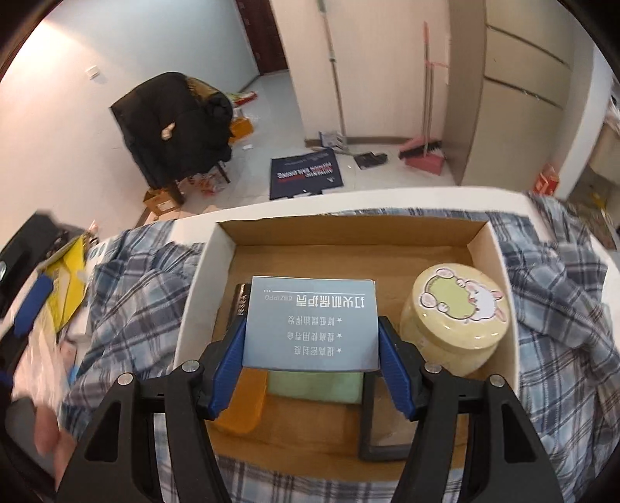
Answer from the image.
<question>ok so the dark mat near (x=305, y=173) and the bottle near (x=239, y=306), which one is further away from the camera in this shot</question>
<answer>dark mat</answer>
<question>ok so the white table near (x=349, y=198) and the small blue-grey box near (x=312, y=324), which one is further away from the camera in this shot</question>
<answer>white table</answer>
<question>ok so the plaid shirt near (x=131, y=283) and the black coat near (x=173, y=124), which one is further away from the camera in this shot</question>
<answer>black coat</answer>
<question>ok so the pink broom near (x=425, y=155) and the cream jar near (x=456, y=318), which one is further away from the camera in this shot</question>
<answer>pink broom</answer>
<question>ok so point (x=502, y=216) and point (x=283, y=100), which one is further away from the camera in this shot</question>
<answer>point (x=283, y=100)</answer>
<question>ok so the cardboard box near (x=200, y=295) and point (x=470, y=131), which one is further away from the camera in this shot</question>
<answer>point (x=470, y=131)</answer>
